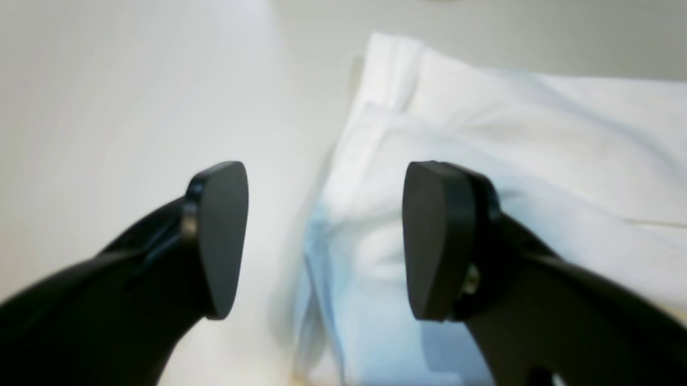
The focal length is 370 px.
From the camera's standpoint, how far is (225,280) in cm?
9.3

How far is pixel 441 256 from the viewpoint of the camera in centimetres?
8.0

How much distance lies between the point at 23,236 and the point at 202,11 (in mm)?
178

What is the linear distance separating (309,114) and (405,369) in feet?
0.486

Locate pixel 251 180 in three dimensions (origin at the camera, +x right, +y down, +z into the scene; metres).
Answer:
(-0.053, -0.007, 0.211)

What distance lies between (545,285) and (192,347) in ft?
0.573

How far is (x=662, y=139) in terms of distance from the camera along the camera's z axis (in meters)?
0.204

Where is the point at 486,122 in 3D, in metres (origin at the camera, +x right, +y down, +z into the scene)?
(0.071, -0.035, 0.187)

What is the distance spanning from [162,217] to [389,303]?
0.123 metres

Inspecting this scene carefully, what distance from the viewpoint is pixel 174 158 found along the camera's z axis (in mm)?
218

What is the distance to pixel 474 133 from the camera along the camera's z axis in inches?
7.33

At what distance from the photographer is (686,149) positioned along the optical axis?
0.202m

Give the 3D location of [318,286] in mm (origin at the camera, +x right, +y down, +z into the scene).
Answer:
(-12, 46, 180)

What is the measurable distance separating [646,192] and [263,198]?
0.204m

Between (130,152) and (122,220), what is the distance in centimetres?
4.2

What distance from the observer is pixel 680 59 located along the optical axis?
0.720ft

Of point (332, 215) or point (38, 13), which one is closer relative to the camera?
point (332, 215)

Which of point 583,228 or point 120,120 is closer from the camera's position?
point 583,228

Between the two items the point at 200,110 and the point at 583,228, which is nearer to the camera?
the point at 583,228

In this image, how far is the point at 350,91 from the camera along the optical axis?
22.5 centimetres

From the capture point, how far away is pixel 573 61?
0.729 feet
